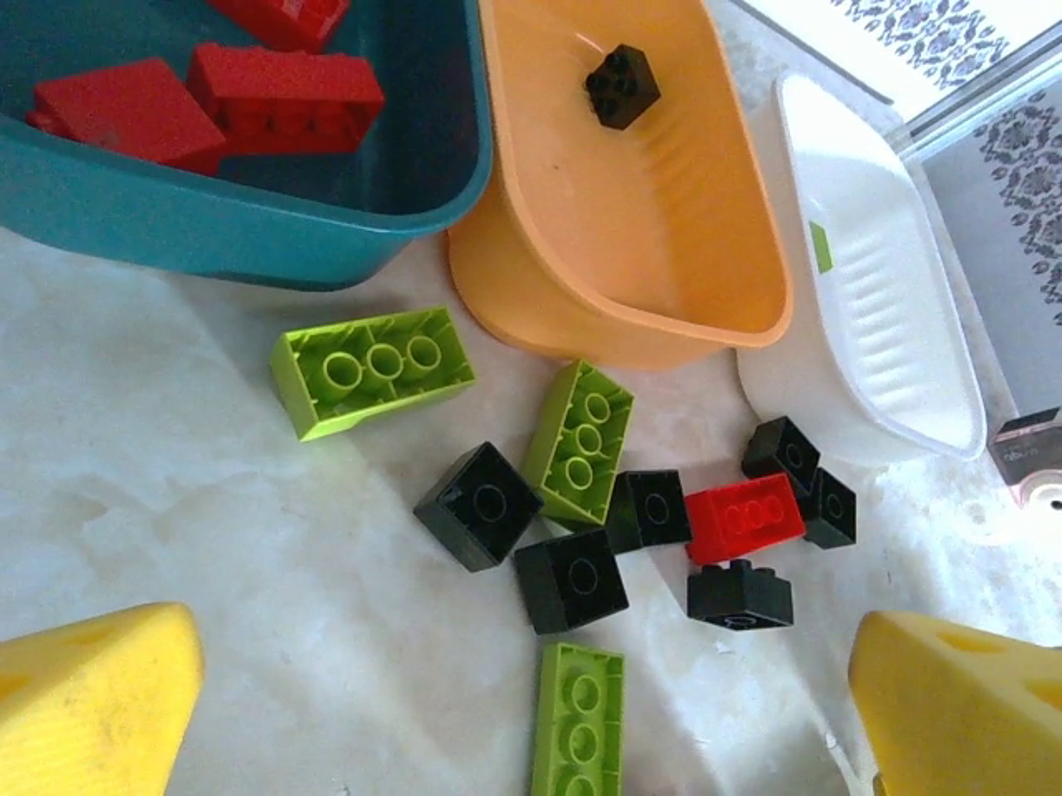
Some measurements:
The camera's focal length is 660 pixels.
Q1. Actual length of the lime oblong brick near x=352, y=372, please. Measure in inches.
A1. ~2.6 inches.

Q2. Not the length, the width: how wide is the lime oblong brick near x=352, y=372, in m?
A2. ~0.034 metres.

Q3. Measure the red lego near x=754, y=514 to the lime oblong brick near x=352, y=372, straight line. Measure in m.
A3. ~0.199 metres.

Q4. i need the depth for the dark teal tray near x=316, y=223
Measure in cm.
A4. ~17.6 centimetres.

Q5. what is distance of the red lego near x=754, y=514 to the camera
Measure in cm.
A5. ~30.7 centimetres.

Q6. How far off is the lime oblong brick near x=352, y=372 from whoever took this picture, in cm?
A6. ~21.6 centimetres.

